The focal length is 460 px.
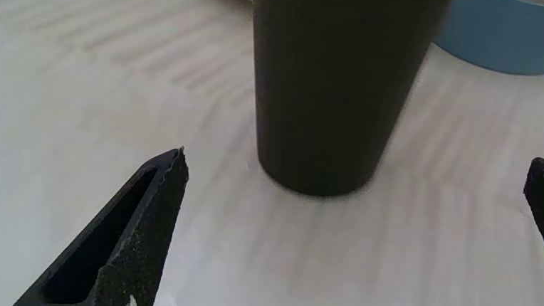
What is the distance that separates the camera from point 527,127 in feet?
0.869

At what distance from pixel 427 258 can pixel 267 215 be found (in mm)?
70

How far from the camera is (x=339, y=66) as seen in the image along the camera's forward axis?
165 mm

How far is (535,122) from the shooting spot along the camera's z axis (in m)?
0.269

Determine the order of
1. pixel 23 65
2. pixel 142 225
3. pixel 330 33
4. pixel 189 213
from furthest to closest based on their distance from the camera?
pixel 23 65, pixel 189 213, pixel 330 33, pixel 142 225

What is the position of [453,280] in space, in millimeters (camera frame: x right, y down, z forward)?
(74, 52, 179)

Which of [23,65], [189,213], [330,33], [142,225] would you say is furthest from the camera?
[23,65]

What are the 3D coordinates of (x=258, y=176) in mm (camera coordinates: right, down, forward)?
(-6, 11, 218)

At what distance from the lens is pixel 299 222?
19.8 centimetres

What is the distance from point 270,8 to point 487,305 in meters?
0.139

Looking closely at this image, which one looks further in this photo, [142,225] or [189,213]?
[189,213]

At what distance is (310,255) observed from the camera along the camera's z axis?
185 millimetres

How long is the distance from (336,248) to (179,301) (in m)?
0.065

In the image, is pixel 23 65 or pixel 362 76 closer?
pixel 362 76

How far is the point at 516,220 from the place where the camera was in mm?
206

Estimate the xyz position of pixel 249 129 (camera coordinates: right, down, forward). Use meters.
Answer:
(-0.011, -0.012, 0.244)

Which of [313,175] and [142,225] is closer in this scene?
[142,225]

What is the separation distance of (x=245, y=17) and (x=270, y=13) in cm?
18.2

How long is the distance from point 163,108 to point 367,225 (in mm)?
125

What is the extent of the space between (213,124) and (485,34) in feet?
0.639

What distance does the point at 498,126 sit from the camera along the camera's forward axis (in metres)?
0.264

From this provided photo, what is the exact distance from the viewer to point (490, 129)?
0.261 metres

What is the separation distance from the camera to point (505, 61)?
12.13 inches
